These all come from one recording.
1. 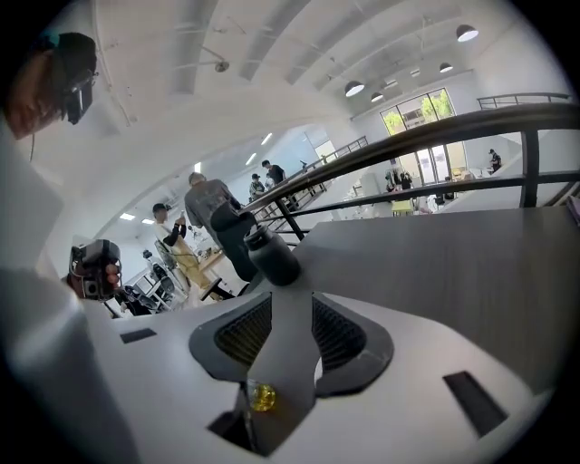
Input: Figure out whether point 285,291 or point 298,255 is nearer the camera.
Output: point 285,291
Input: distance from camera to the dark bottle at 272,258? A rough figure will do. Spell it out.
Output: four hundred twenty-seven millimetres
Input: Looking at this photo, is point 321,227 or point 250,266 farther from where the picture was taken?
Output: point 250,266
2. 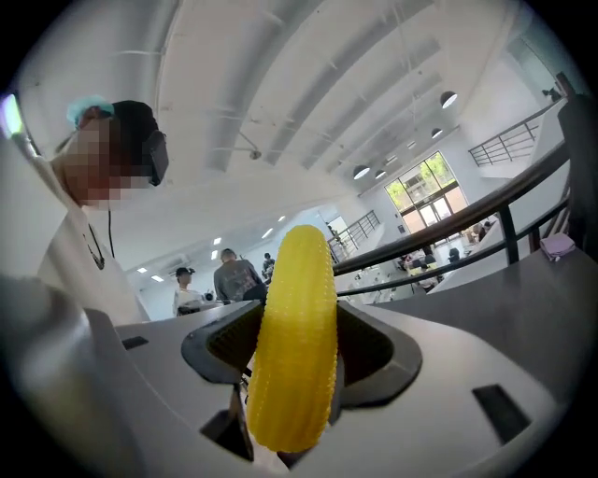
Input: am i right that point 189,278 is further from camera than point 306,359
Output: yes
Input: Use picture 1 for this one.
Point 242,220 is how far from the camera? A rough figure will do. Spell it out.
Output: nine hundred thirty-five millimetres
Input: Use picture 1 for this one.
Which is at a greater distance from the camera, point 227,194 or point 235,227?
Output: point 227,194
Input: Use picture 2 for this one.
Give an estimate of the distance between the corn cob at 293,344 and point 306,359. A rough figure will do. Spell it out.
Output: eleven millimetres
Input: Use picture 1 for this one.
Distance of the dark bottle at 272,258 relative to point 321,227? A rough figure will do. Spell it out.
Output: three hundred nine millimetres
